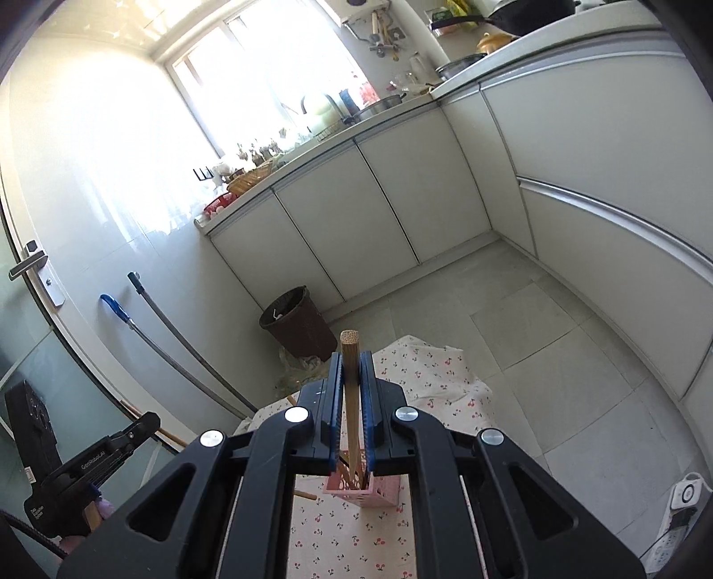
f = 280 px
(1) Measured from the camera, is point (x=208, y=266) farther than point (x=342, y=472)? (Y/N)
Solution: Y
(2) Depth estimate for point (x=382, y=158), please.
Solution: approx. 1.021 m
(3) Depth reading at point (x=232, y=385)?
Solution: approx. 0.927 m
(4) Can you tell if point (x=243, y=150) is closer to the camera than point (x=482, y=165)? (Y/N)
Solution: N
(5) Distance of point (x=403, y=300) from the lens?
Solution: approx. 1.257 m
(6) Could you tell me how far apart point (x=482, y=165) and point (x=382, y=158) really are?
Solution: approx. 0.406 m
